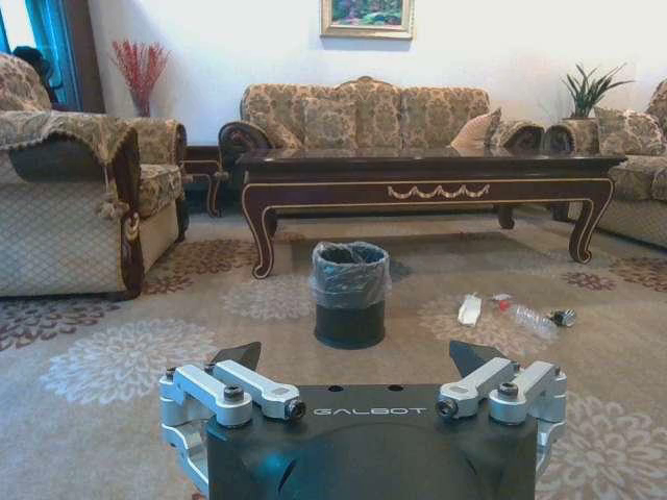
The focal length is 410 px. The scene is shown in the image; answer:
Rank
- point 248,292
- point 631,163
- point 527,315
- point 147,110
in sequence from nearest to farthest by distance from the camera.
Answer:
point 527,315 < point 248,292 < point 631,163 < point 147,110

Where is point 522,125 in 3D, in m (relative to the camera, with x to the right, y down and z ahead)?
(1.330, -0.927, 2.910)

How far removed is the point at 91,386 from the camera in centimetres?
104.5

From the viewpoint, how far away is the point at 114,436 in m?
0.876

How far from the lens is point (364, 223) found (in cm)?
280.6

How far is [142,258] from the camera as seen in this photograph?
1.636 metres

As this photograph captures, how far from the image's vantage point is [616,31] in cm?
371.6

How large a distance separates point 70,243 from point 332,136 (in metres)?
2.174

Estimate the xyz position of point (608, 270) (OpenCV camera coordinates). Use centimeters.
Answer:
(126.0, 6.8, 188.7)

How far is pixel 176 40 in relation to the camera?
130.04 inches

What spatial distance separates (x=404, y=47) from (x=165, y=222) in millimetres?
2664

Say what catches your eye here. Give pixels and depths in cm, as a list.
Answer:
- trash [526,316]: 141.4 cm

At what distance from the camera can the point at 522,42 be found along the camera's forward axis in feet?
11.942

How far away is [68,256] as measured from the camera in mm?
1449

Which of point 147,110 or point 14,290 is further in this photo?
point 147,110

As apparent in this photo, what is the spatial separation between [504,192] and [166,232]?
1.621 metres

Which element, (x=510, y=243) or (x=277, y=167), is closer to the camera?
(x=277, y=167)

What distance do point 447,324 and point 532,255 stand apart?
98.8 cm
